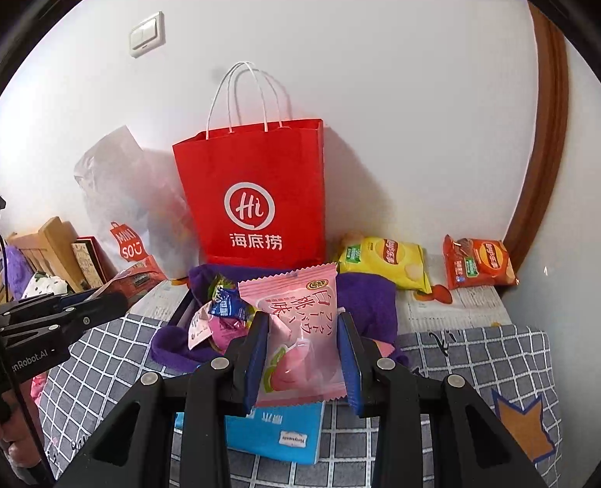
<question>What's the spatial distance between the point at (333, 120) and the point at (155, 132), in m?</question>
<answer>0.355 m.</answer>
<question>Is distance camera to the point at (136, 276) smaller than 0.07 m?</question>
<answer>No.</answer>
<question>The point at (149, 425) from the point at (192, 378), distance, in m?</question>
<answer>0.024 m.</answer>
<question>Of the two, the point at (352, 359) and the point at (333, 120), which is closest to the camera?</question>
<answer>The point at (352, 359).</answer>
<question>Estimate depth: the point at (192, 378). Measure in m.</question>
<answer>0.064 m.</answer>
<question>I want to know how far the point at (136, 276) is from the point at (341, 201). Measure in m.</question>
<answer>0.381 m.</answer>
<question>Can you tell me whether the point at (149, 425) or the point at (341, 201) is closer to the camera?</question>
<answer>The point at (149, 425).</answer>
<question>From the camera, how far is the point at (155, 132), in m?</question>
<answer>0.388 m.</answer>
